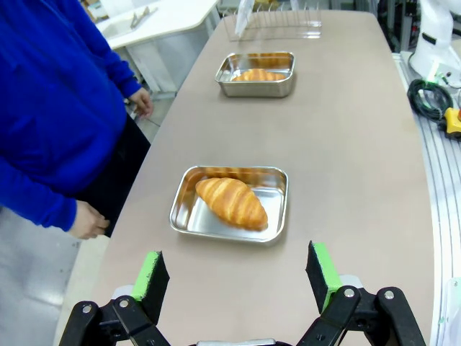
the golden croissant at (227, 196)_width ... 6.8 cm
